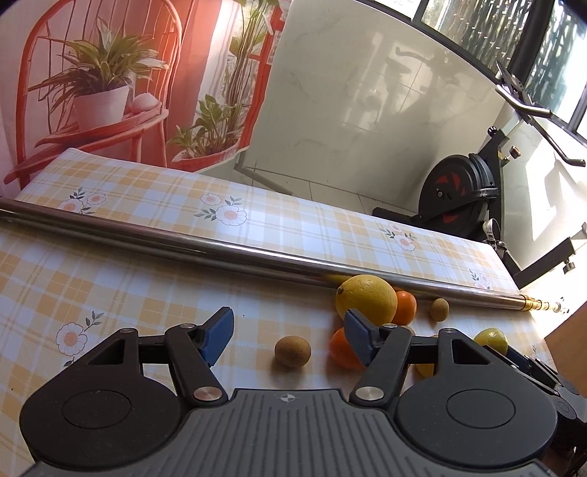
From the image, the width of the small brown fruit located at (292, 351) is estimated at 3.0 cm.
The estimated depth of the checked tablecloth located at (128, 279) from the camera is 22.4 cm.
